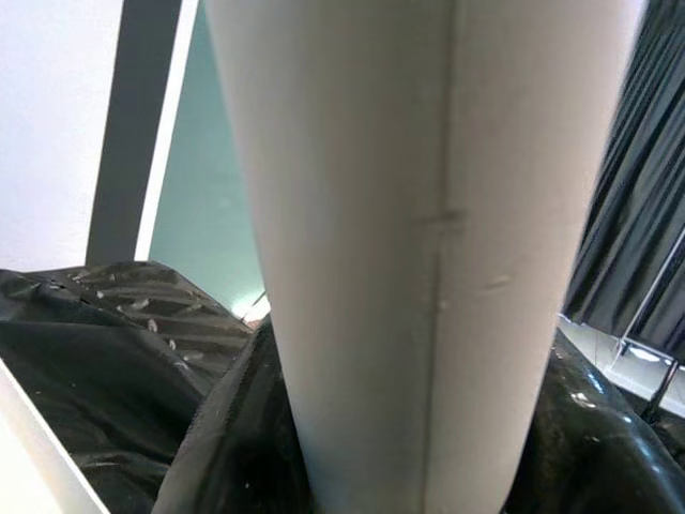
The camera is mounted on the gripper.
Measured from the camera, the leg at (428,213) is 2.0 inches away.
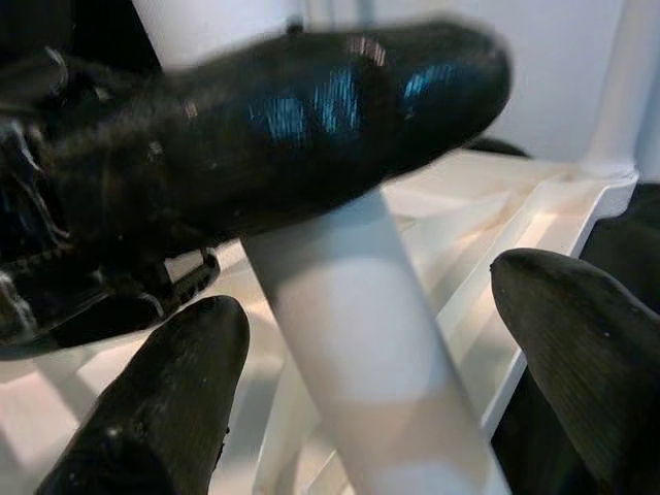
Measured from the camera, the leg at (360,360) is 3.3 inches away.
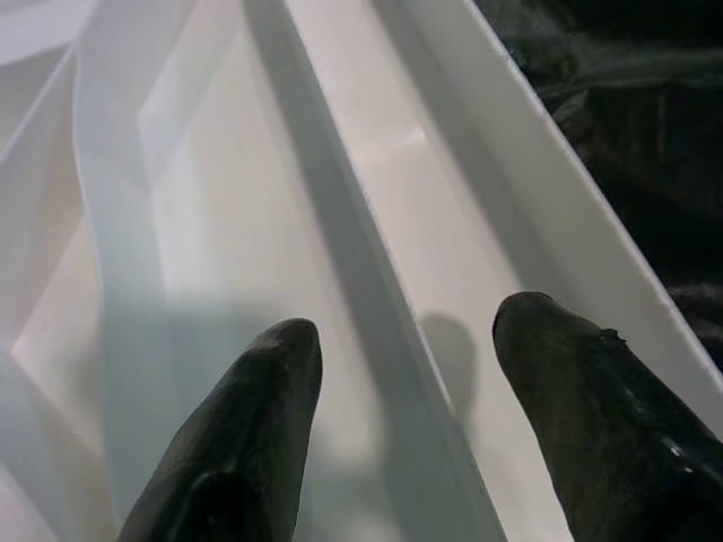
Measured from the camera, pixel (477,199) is 6.5 inches away.
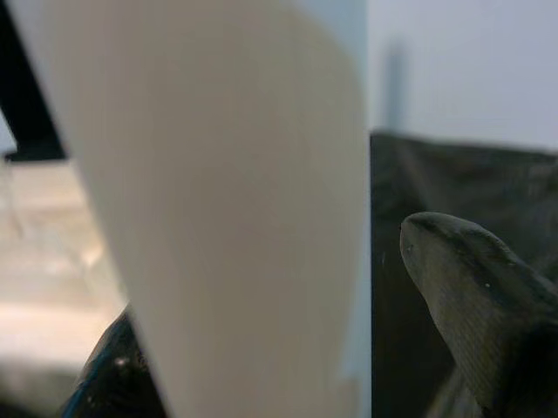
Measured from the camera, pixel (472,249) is 2.8 inches away.
